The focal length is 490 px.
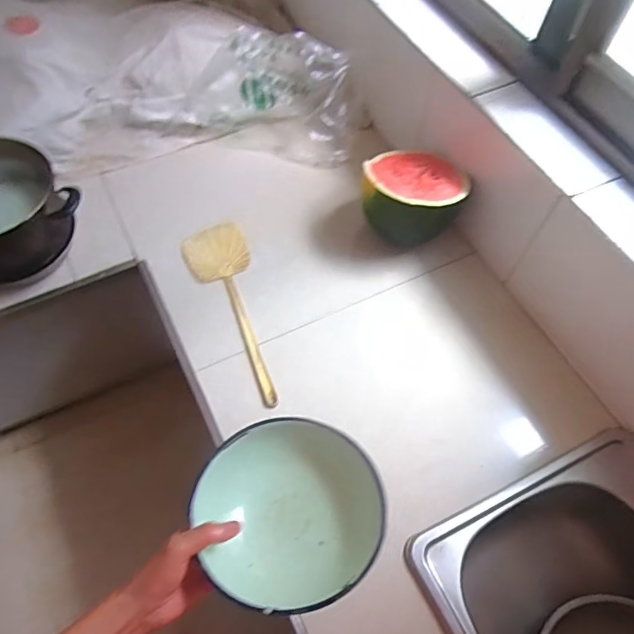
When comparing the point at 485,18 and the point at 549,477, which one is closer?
the point at 549,477

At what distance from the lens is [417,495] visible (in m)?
0.688

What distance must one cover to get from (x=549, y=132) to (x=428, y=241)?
261 mm

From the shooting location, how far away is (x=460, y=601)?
2.089 feet

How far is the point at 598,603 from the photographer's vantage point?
0.744m

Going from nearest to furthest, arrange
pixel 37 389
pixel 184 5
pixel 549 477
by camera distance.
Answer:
pixel 549 477 < pixel 184 5 < pixel 37 389

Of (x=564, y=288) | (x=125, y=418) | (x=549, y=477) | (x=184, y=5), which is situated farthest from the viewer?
(x=125, y=418)

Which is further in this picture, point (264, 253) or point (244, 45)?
point (244, 45)

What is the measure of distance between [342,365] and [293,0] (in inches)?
38.06

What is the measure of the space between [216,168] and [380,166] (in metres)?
0.367

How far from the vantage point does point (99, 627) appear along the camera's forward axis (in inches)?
14.57

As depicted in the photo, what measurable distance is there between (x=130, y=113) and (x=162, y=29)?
8.81 inches

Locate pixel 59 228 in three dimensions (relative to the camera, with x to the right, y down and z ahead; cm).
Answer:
(-44.4, -14.9, 83.7)

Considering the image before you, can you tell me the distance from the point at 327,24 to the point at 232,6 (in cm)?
33.7

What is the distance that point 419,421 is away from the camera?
74.5 centimetres

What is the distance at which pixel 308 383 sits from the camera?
784 mm

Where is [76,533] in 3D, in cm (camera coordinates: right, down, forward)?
(-82.7, 74.8, 158.3)

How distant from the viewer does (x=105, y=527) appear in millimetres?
1663

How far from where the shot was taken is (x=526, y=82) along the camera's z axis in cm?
85.0

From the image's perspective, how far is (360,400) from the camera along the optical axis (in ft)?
2.498

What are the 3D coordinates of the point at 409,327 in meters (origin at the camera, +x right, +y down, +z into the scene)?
(0.159, 0.022, 0.838)

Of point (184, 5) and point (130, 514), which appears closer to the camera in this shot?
point (184, 5)

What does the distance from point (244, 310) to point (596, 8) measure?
673mm
